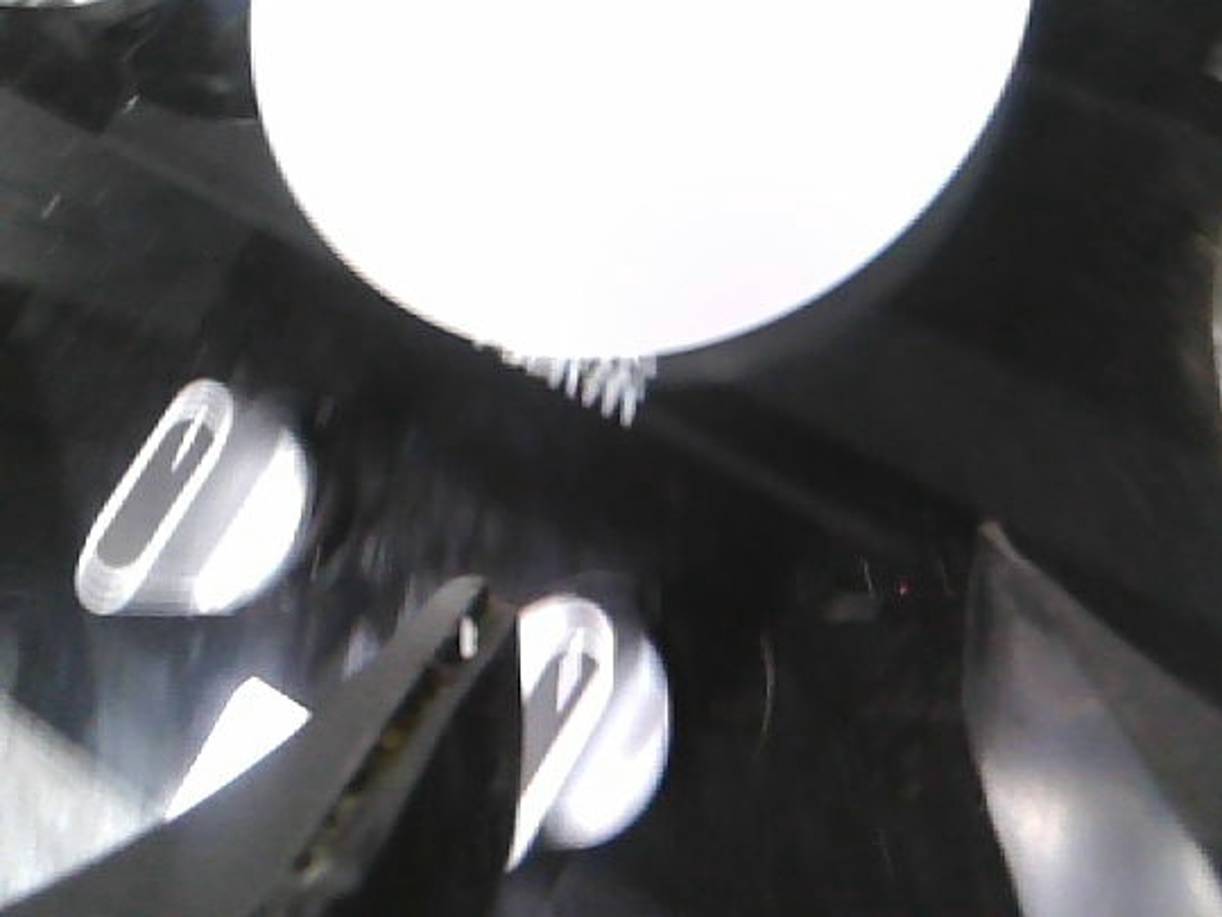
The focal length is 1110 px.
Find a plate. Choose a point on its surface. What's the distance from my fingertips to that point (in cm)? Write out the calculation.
Where the fingertips would meet: pixel (745, 653), depth ≈ 11.7 cm
Plate: pixel (646, 69), depth ≈ 26.6 cm
Forward = object depth − fingertip depth = 26.6 − 11.7 = 14.9 cm
Right of the fingertips ≈ -2.0 cm
Down from the fingertips ≈ -9.8 cm
Straight-line distance = √(forward² + right² + down²) = √(14.9² + (-2.0)² + (-9.8)²) = 17.9 cm
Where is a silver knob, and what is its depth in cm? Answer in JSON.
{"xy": [578, 716], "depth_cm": 20.5}
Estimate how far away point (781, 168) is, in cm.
25.4
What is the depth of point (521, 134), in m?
0.27
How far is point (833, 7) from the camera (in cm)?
26.0
